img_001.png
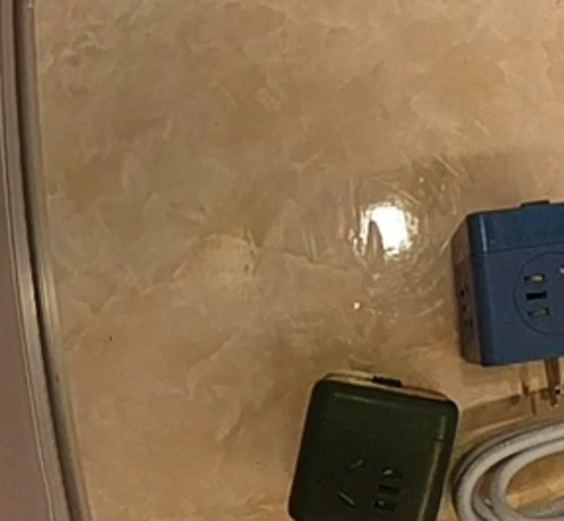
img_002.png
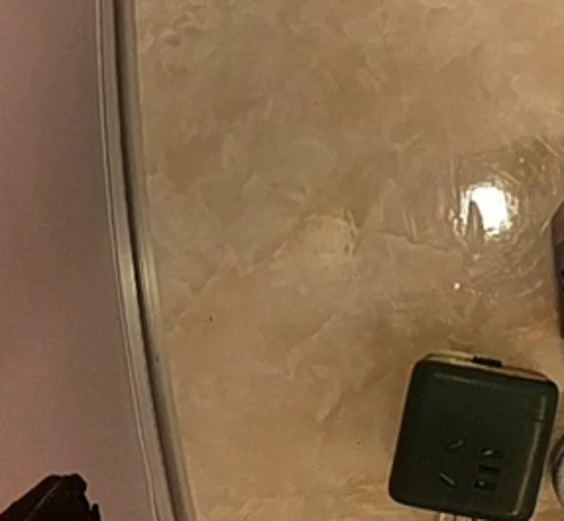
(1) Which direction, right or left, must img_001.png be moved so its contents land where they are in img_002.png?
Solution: Right.
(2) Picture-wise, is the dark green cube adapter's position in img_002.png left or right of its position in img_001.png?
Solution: Right.
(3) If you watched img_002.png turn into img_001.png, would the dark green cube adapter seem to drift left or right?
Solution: Left.
